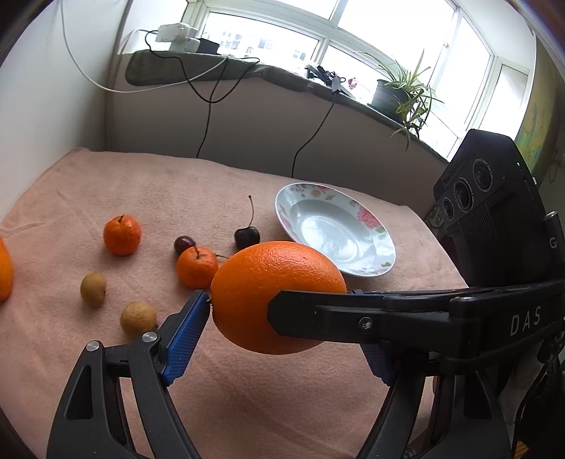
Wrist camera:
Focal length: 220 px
Next: the point at (403, 394) or the point at (346, 210), which is closer to the camera?
Answer:
the point at (403, 394)
Is the point at (349, 55) less than 400 millimeters from the camera?
Answer:
no
Tell me by how much the point at (285, 406) is farther from the camera than the point at (155, 371).
Answer:
71 millimeters
Which one's further back, the point at (325, 78) or the point at (311, 296)?
Answer:
the point at (325, 78)
